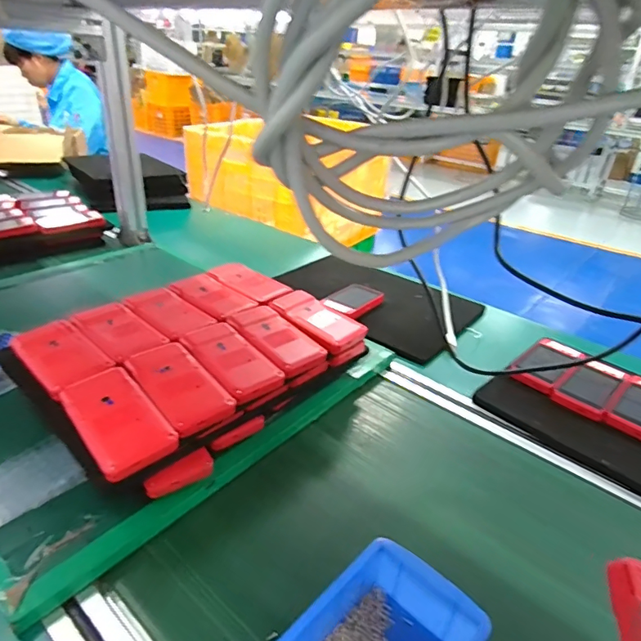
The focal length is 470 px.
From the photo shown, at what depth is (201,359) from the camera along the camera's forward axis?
499 millimetres

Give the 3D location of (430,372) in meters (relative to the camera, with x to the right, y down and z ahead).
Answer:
(0.162, 0.077, 0.695)

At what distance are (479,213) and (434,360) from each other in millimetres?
487

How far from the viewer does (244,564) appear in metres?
0.425

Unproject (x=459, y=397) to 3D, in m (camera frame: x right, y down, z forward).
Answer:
(0.190, 0.105, 0.641)

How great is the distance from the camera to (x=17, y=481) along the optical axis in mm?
449

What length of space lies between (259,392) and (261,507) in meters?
0.115

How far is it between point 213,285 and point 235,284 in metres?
0.030

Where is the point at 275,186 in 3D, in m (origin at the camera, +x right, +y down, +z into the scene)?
(-0.140, -0.422, 1.479)

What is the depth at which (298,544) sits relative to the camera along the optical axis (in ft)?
1.463

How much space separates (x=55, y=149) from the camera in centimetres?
162.1

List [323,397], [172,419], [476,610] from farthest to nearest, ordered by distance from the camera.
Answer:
1. [323,397]
2. [172,419]
3. [476,610]

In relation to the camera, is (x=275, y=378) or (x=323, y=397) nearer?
(x=275, y=378)

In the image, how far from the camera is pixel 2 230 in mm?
943

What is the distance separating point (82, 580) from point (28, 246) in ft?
2.602

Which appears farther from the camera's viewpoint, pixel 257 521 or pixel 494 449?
pixel 494 449

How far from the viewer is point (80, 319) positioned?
1.838ft

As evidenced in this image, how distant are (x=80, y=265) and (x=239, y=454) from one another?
2.039 ft

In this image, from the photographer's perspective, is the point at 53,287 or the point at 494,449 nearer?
the point at 494,449

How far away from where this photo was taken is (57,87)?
210.5cm

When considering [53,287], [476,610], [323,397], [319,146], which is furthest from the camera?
[53,287]

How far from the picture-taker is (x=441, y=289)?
2.648 ft

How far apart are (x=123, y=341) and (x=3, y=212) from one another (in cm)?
72.8
